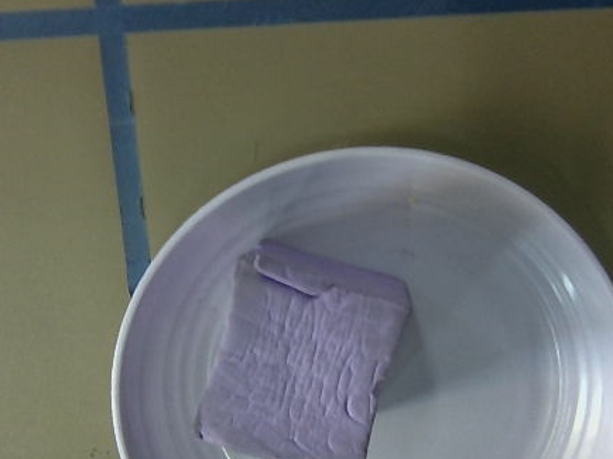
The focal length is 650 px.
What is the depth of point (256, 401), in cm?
22.1
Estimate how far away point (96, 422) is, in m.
0.28
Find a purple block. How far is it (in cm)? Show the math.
Position in the image: (315, 322)
Opposite edges: (223, 336), (379, 383)
Span in the image = √((379 - 223)² + (383 - 336)²) = 163 px
Physical span ≈ 5.5 cm
Depth = focal length · physical span / span in the image = 650 · 5.5 / 163 = 21.9 cm
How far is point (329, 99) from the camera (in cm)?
24.7
